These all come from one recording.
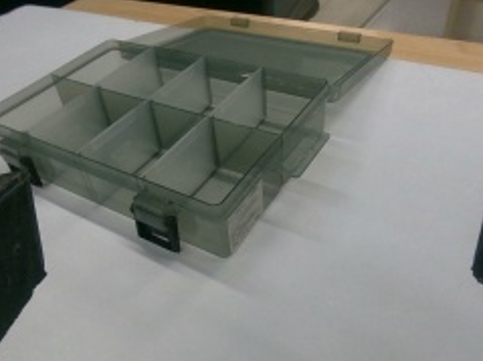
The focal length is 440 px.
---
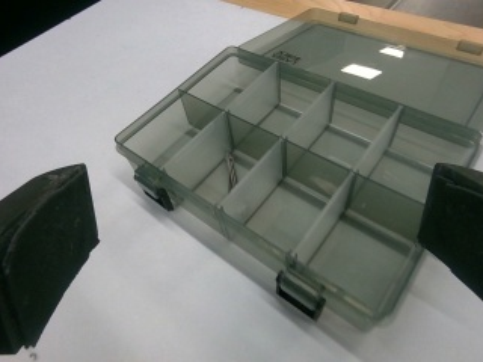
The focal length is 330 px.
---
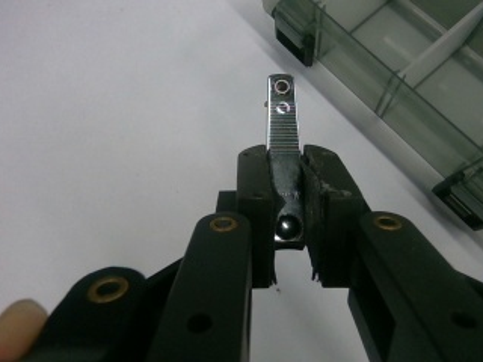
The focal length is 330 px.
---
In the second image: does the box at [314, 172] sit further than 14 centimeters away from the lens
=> yep
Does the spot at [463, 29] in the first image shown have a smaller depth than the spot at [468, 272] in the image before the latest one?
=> nope
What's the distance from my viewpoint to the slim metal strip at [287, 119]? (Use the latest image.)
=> about 10.4 centimeters
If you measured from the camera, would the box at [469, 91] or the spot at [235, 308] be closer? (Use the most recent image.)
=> the spot at [235, 308]
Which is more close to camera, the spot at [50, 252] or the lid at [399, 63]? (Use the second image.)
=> the spot at [50, 252]
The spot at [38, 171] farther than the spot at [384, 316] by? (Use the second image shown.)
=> about 12.7 centimeters
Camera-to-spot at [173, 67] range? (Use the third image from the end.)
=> about 35.0 centimeters
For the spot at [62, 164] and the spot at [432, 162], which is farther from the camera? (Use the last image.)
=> the spot at [62, 164]
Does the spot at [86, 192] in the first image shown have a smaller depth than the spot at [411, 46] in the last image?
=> nope
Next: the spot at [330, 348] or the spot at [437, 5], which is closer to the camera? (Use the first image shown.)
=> the spot at [330, 348]
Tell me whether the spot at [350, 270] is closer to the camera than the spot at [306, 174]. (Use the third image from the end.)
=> yep
